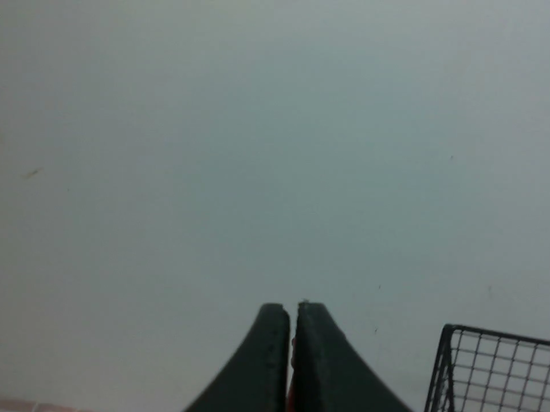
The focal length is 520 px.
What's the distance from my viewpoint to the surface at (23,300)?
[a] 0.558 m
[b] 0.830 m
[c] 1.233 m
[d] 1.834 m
[a] 0.558 m
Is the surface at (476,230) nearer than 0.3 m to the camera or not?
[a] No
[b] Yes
[a] No
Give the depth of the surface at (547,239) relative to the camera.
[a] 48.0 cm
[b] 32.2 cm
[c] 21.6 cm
[a] 48.0 cm
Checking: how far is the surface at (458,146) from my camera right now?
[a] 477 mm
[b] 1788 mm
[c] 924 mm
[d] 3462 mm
[a] 477 mm
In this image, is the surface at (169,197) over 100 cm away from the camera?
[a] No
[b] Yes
[a] No
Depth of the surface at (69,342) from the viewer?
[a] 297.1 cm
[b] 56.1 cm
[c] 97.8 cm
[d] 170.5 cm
[b] 56.1 cm
